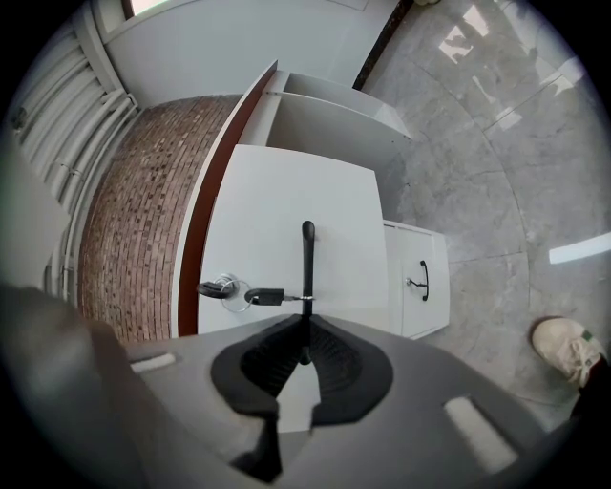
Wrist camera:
Prompt: What is the distance between the camera and the surface at (398, 182)? I need it in centimetres.
Response: About 69.1 centimetres.

Prompt: In this picture, how far from the camera is the surface at (291, 132)? I need it in centimetres.
Response: I'd say 61.5 centimetres.

Prompt: When you look at this picture and think about how far things are from the camera, which would you say is nearer, the surface at (429, 157) or the surface at (425, 254)?
Response: The surface at (425, 254) is closer to the camera.

